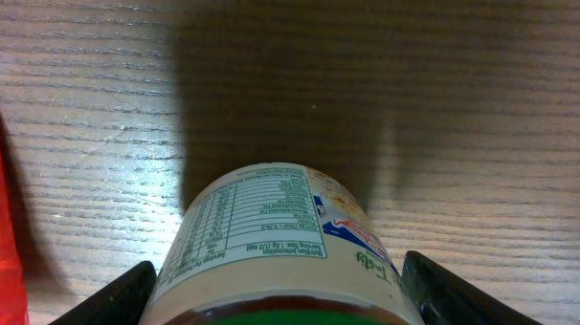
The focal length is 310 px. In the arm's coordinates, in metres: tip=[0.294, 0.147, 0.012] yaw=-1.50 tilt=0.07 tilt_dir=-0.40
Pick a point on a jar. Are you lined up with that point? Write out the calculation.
Jar: at (278, 275)
Spot straight below the gripper: (270, 240)
Error right in the picture ≈ 0.001 m
Error up in the picture ≈ 0.026 m (measured parallel to the ground, though from here the point appears below the landing spot)
Picture right, in the arm's axes = (cos(yaw), sin(yaw)) = (cos(-1.50), sin(-1.50)) = (0.071, -0.997)
Picture up, in the arm's axes = (-sin(yaw), cos(yaw)) = (0.997, 0.071)
Move = error right × picture right + error up × picture up = 0.001 × (0.071, -0.997) + 0.026 × (0.997, 0.071) = (0.026, 0.001) m
Goal = tip + move = (0.294, 0.147) + (0.026, 0.001) = (0.320, 0.148) m
Distance to move = √(0.026² + 0.001²) = 0.026 m
Lined up (within 0.02 m)? 0.026 ≥ 0.02, so no
